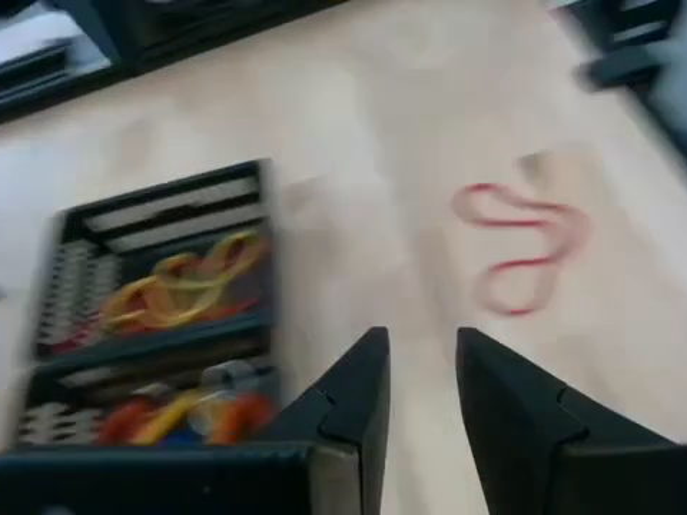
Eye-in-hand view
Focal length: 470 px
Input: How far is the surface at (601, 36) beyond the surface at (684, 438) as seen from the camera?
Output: 139 mm.
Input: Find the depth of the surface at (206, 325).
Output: 259 mm.
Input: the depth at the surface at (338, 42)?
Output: 436 mm.
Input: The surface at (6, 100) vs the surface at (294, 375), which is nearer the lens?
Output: The surface at (294, 375).
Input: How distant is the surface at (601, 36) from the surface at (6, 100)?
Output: 566 mm.
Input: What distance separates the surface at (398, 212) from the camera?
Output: 330 mm.
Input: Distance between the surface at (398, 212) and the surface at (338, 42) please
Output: 205 mm.
